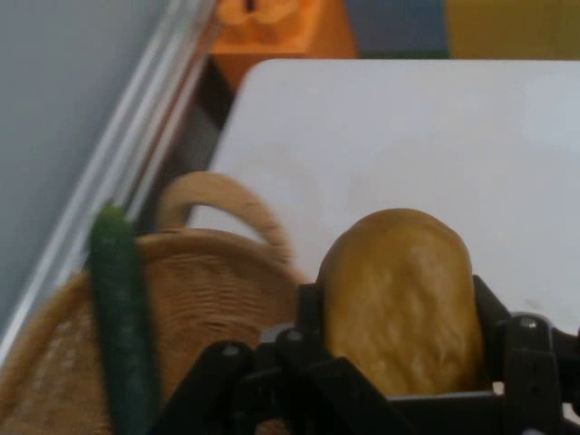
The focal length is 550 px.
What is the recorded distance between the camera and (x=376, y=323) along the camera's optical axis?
0.154 meters

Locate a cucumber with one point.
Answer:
(123, 316)

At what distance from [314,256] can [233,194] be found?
13.1cm

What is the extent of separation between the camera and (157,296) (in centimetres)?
41.9

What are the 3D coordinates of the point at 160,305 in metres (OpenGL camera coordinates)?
(-0.099, -0.068, -0.421)

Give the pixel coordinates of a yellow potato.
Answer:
(400,298)

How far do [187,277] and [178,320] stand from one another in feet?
0.118

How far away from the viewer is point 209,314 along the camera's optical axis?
0.424 m

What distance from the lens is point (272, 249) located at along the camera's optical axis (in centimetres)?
36.7

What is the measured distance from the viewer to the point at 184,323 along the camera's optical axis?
16.79 inches

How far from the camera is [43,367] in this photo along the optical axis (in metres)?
0.413

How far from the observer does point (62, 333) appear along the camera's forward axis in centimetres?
41.7

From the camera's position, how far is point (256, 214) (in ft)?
1.165

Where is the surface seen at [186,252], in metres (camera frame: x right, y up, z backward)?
(-0.078, -0.027, -0.408)
